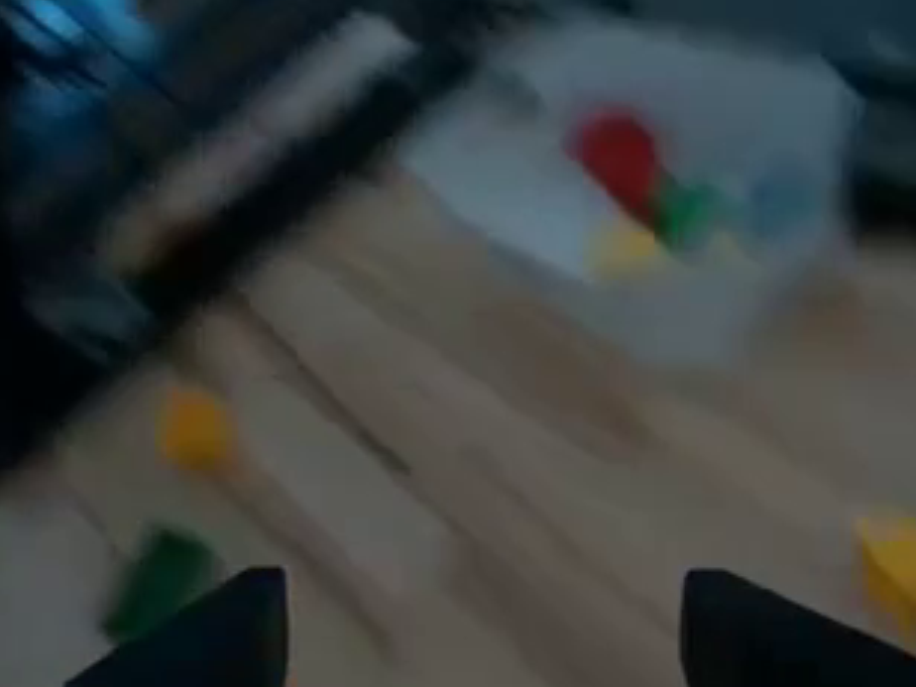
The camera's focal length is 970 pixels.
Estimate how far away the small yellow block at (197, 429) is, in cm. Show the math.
Actual size ≈ 4.7 cm
Endpoints: (197, 391), (197, 471)
Size in pixels = 471 − 391 = 80 px
Distance = focal length × actual size ÷ size in pixels = 970 × 4.7 ÷ 80 = 57.0 cm
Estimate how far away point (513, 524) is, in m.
0.445
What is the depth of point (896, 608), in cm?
33.9
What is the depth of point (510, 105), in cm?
56.0
